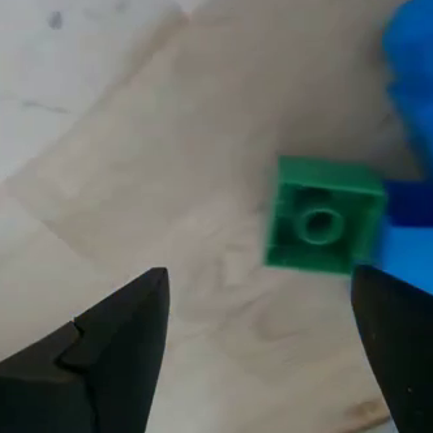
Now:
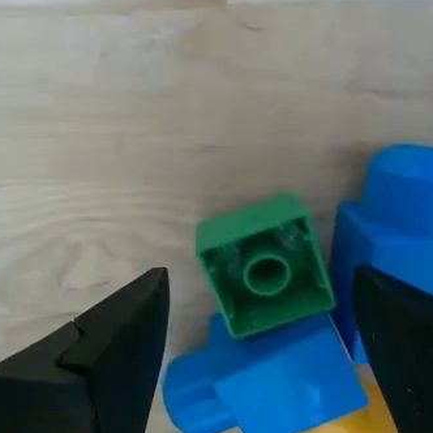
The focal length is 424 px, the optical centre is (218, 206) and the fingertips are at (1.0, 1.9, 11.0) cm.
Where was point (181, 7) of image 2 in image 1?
[159, 47]
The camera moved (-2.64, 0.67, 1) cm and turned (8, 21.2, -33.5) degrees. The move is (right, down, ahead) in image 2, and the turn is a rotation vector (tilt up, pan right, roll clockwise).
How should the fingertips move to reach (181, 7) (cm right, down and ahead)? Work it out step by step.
In image 1: (159, 47)
Lens distortion: small
With the camera's turn undone = (159, 47) rotated by (-8, -21.2, 33.5) degrees = (89, 47)
Disparity in x = 89 − 181 = -92 px
Pixels from centre = 89 − 218 = -129 px
Depth = (focal length × move right − pixels from centre × move ahead) ÷ disparity = (424 × (-2.64) − (-129) × 1) ÷ (-92) = (-1119.36 − (-129)) ÷ (-92) = -990.36 ÷ (-92) = 10.8 cm
Right of the camera = (x − centre x) × depth ÷ focal length = (181 − 218) × 10.8 ÷ 424 = -0.9 cm
Down from the camera = (y − centre y) × depth ÷ focal length = (7 − 206) × 10.8 ÷ 424 = -5.1 cm
From the fingertips = (right, down, depth) − fingertips = (-0.9, -5.1, 10.8) − (1.0, 1.9, 11.0) = (-1.9, -7.0, -0.2) cm
Between the fingers? no
